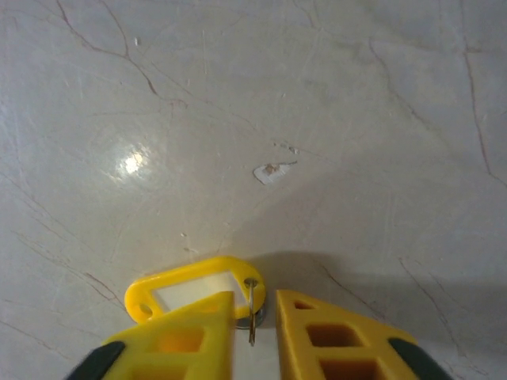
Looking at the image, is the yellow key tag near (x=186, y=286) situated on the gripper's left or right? left
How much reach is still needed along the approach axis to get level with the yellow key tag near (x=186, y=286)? 0.9 cm
